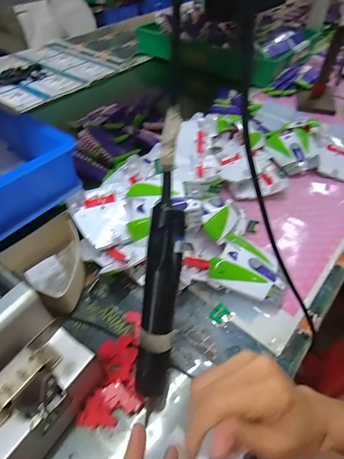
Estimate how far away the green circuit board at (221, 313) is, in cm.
40.6
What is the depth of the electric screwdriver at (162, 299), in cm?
31.1
